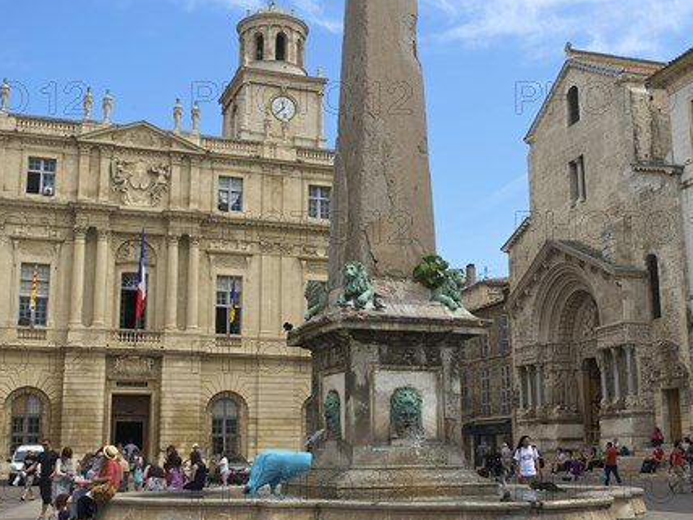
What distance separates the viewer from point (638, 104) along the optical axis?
29186mm

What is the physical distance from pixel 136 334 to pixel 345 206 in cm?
2838

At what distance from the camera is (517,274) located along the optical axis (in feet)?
120

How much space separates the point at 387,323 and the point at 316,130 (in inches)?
1657

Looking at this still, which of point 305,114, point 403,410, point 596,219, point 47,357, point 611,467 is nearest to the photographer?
point 403,410

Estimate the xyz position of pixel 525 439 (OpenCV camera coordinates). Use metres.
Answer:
(3.71, 3.73, 19.29)

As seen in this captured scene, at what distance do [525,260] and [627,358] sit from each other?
871cm

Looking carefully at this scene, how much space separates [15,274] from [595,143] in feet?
75.3

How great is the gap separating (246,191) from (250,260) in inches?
123

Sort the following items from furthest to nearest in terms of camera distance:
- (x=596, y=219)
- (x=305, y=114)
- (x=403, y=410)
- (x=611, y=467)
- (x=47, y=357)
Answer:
(x=305, y=114), (x=47, y=357), (x=596, y=219), (x=611, y=467), (x=403, y=410)

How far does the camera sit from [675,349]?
87.2 feet

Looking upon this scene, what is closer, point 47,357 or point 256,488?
point 256,488

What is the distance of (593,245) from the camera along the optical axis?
1198 inches

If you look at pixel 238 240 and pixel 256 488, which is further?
pixel 238 240

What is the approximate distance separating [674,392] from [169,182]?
75.1ft

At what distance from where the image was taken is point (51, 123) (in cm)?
3927

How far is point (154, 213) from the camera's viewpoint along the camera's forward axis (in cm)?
3940

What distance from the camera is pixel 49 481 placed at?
1632cm

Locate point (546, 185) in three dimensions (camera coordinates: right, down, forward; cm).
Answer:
(728, -271, 3395)

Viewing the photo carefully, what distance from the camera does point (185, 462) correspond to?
35.6m

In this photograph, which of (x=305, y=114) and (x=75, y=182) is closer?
(x=75, y=182)

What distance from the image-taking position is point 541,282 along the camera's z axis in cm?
3213

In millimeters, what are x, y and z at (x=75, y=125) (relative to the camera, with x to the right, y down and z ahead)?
(-11490, -5692, 39612)
